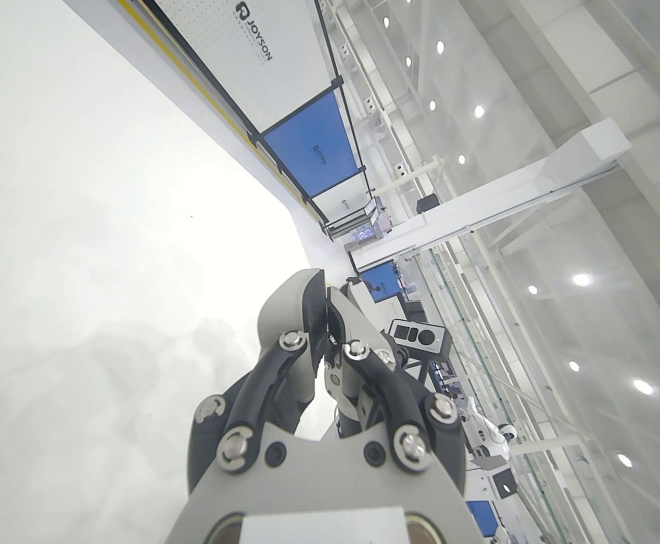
Which of these two is further from the camera: the spot at <136, 93>, the spot at <548, 136>?
spot at <548, 136>

Estimate how far from the lens the spot at <151, 281> is. Answer in feet. Digits only.
0.7

Tell me the distance between the spot at <586, 373> and the spot at <569, 64>. Answer in feet. Digits only.
12.0

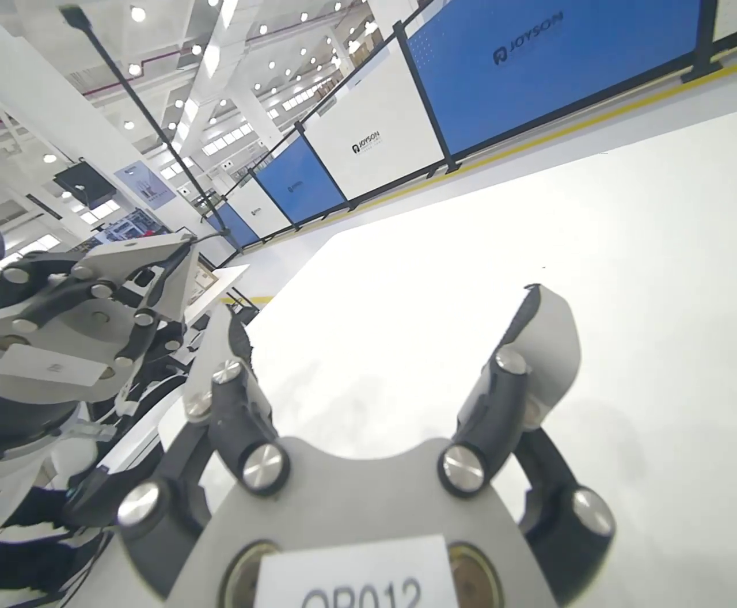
Which of these two is further from the camera: the spot at <486, 311>, the spot at <644, 135>?
spot at <644, 135>

Estimate how far from the lens the spot at <97, 484> is. Answer in feet. Digits only.
3.8

Tell me the distance between the spot at <388, 184> and the spot at <373, 135>. Answer in feet. Digits only.
1.6

